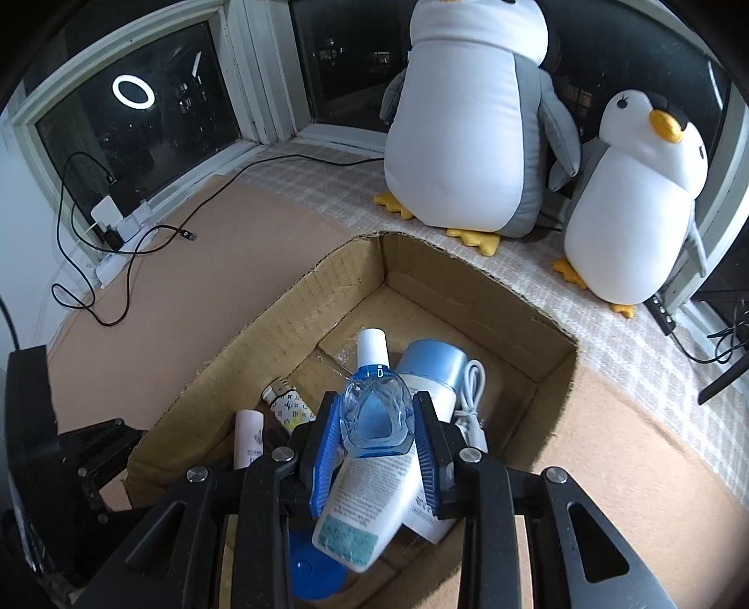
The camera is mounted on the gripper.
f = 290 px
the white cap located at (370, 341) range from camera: 0.13 metres.
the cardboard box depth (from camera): 0.24 metres.
